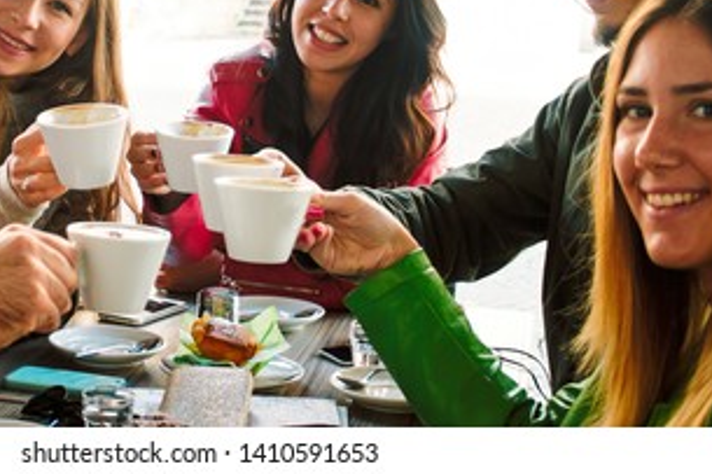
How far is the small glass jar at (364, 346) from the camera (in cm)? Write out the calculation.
Edges: (352, 320), (370, 366)
Physical size ≈ 6.9 cm
Size in pixels = √((370 − 352)² + (366 − 320)²) = 49 px
Focal length ≈ 1180 px
Distance = focal length × physical size ÷ size in pixels = 1180 × 6.9 ÷ 49 = 166.2 cm
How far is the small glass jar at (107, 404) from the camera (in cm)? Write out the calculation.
Edges: (81, 407), (133, 407)
Physical size ≈ 5.9 cm
Size in pixels = 133 − 81 = 52 px
Distance = focal length × physical size ÷ size in pixels = 1180 × 5.9 ÷ 52 = 133.9 cm
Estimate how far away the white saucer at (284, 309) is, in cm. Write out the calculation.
Edges: (238, 300), (325, 314)
Physical size ≈ 14.1 cm
Size in pixels = √((325 − 238)² + (314 − 300)²) = 88 px
Distance = focal length × physical size ÷ size in pixels = 1180 × 14.1 ÷ 88 = 189.1 cm
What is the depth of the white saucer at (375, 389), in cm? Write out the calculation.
Edges: (329, 378), (411, 411)
Physical size ≈ 11.1 cm
Size in pixels = √((411 − 329)² + (411 − 378)²) = 88 px
Distance = focal length × physical size ÷ size in pixels = 1180 × 11.1 ÷ 88 = 148.8 cm
